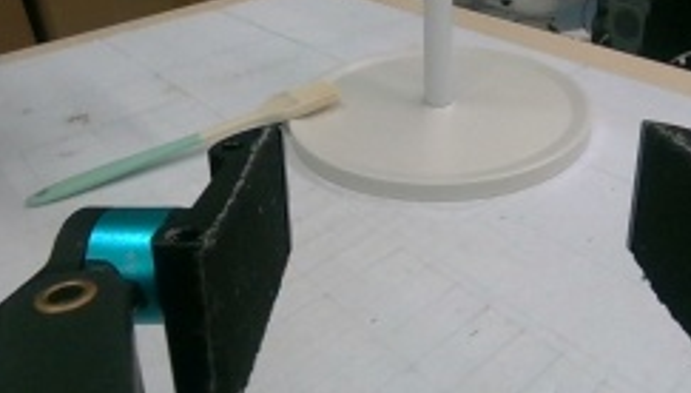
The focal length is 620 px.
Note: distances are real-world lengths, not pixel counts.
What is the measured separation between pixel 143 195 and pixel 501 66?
27.5 centimetres

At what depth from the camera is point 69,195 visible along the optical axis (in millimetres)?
385

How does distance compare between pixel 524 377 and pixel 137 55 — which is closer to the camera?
pixel 524 377

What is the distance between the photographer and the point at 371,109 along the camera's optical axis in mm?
425

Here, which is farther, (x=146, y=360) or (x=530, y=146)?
(x=530, y=146)

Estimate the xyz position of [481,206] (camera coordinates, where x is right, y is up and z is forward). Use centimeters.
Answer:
(7.6, -0.5, 34.0)

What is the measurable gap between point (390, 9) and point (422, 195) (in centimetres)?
35.4

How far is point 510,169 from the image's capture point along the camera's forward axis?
13.65 inches

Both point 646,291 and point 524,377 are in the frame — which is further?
point 646,291

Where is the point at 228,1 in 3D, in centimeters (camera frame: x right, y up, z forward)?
(-14.3, 24.2, 76.3)

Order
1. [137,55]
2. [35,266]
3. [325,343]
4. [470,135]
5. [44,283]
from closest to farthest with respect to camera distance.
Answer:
[44,283]
[325,343]
[35,266]
[470,135]
[137,55]

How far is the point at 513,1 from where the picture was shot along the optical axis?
8.816 feet

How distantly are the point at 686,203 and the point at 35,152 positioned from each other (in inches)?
17.41

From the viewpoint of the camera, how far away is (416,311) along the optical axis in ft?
0.92

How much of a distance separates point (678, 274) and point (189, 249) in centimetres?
6.9

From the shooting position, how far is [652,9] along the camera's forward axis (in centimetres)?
152.0

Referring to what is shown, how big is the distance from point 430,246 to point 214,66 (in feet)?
1.02

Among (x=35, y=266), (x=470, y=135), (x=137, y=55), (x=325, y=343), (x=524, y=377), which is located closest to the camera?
(x=524, y=377)

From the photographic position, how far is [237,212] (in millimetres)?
83

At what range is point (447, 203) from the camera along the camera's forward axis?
1.133 ft

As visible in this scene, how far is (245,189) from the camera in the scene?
8.7 centimetres

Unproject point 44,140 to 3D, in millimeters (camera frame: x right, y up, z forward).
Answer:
(-213, 40, 456)

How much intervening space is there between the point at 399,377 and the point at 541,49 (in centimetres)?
38.0
